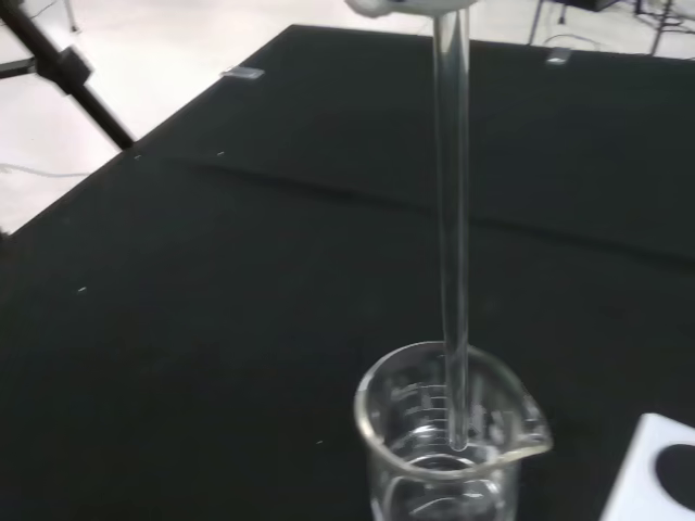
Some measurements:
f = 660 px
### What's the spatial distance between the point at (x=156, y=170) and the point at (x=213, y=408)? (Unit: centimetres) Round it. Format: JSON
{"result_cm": 29}

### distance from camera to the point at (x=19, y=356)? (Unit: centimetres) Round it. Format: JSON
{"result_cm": 44}

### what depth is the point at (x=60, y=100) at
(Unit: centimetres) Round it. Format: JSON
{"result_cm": 228}

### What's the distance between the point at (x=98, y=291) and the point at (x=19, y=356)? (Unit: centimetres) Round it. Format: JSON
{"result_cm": 7}

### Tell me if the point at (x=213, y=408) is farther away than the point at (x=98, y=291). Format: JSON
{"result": false}

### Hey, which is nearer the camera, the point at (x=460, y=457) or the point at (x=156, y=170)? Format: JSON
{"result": "point at (x=460, y=457)"}

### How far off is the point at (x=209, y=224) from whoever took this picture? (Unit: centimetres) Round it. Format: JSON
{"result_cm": 54}

